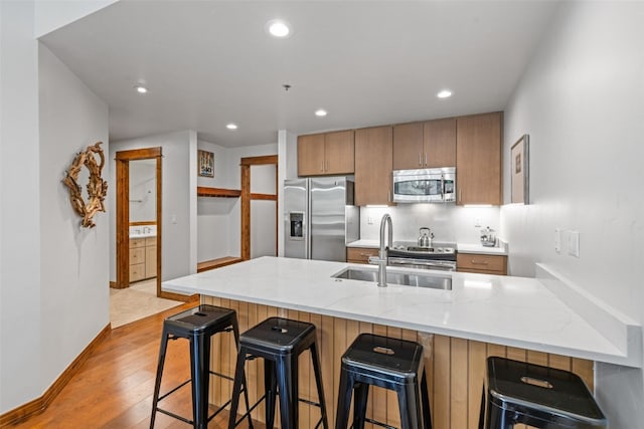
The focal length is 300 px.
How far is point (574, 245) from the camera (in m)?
1.37
